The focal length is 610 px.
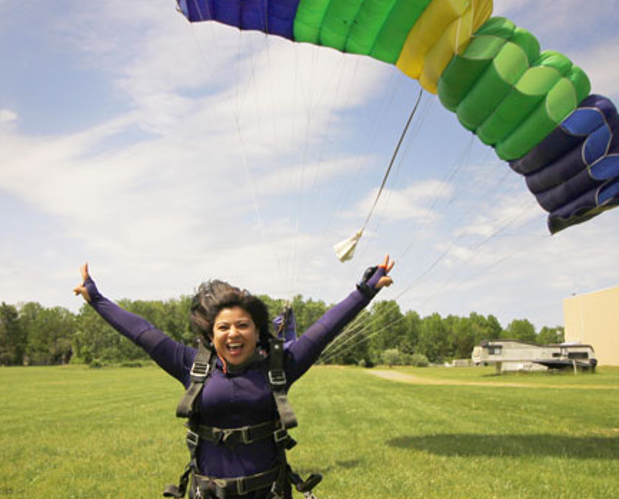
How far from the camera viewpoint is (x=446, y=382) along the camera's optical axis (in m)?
45.8

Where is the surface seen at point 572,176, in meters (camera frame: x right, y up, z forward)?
(4.98, 1.35, 11.98)

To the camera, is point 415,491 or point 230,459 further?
point 415,491

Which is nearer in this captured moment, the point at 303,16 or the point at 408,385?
the point at 303,16

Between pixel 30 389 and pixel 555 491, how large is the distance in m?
34.6

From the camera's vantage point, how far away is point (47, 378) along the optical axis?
5562cm

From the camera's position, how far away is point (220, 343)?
3.70m

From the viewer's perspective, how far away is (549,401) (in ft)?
82.0

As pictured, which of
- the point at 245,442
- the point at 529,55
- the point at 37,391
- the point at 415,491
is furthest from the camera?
the point at 37,391

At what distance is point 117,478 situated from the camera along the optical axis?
10029 mm

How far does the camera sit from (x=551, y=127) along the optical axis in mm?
11552

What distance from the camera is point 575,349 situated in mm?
58029

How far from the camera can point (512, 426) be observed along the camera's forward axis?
53.8 feet

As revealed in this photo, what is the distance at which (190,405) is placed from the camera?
3.51 meters

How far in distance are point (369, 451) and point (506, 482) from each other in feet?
11.8

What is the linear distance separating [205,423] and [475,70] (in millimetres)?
9693

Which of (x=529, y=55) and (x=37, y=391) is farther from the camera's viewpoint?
(x=37, y=391)

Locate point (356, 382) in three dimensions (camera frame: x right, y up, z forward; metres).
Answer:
(3.21, -9.39, 42.08)

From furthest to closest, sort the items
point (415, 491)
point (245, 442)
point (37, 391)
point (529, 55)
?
point (37, 391)
point (529, 55)
point (415, 491)
point (245, 442)

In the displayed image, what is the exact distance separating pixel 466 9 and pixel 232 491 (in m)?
9.66

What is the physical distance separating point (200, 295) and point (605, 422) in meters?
16.5

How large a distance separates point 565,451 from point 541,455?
861 millimetres

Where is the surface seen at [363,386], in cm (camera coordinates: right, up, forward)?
(322, -841, 3653)
